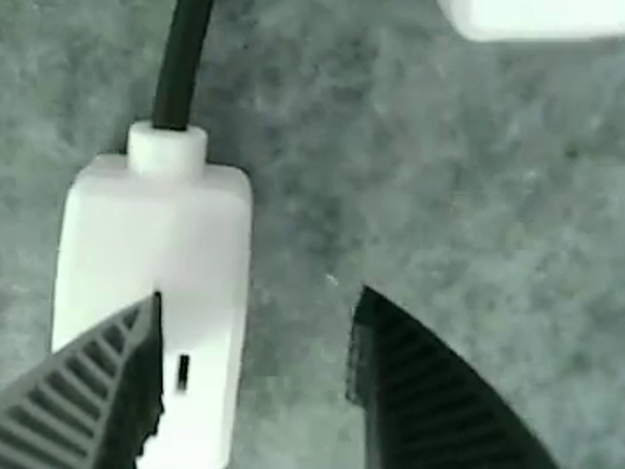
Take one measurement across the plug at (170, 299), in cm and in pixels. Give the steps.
Actual size ≈ 3.1 cm
Edge pixels: (55, 287), (246, 307)
Apparent size = sqrt((246 - 55)^2 + (307 - 287)^2) = 192 px
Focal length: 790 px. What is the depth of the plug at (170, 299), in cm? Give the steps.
Depth = focal length * actual size / apparent size = 790 * 3.1 / 192 = 12.8 cm
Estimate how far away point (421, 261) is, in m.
0.132
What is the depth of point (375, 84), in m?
0.117
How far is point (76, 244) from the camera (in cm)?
12.3
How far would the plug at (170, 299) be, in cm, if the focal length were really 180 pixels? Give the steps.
Depth = focal length * actual size / apparent size = 180 * 3.1 / 192 = 2.9 cm
